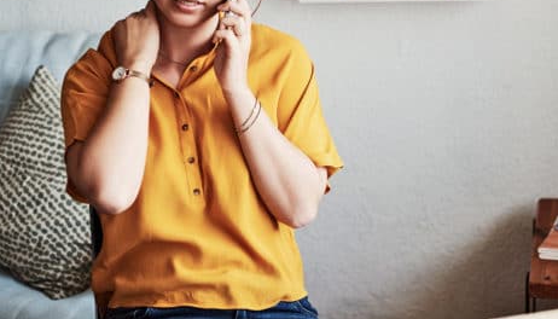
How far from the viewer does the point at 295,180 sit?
1770 mm

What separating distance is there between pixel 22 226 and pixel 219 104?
89cm

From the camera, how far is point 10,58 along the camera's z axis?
9.38 feet

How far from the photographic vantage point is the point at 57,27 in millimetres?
3031

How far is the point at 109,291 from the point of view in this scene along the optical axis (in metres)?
1.87

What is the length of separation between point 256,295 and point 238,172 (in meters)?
0.20

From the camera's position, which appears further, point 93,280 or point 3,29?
point 3,29

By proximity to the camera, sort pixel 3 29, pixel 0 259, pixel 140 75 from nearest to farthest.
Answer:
pixel 140 75, pixel 0 259, pixel 3 29

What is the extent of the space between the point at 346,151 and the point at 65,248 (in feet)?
2.67

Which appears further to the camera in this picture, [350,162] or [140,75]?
[350,162]

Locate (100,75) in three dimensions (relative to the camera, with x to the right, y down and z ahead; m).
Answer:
(-0.30, -0.14, 1.87)

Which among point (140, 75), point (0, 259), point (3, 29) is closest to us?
point (140, 75)

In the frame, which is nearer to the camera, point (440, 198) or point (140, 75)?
point (140, 75)

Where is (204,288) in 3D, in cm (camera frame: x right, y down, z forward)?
(-12, 20, 179)

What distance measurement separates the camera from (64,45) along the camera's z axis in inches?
112

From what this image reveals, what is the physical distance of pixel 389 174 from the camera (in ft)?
9.65

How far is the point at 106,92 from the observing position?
1.86 m

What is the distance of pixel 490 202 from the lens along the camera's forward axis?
289 cm

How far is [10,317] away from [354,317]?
102cm

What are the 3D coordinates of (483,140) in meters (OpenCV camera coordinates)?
(0.51, -0.05, 2.85)

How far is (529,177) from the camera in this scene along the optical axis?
2846 mm

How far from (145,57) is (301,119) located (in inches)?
10.7

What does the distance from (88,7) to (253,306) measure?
1.43m
